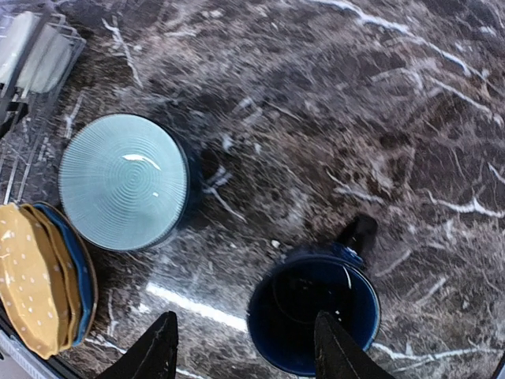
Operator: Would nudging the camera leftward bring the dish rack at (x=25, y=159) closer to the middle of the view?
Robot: yes
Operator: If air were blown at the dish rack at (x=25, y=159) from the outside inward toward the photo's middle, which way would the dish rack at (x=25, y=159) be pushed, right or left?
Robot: right
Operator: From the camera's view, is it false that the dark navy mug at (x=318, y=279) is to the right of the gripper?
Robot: no
